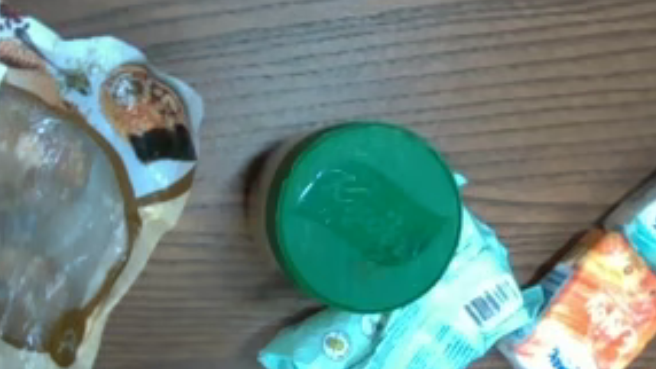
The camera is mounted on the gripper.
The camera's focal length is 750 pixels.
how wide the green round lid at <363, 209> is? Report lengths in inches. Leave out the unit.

2.6

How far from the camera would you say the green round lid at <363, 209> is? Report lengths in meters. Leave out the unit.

0.250

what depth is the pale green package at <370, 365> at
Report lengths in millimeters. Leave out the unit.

308

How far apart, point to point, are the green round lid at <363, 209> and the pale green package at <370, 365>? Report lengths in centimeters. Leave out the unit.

8.3

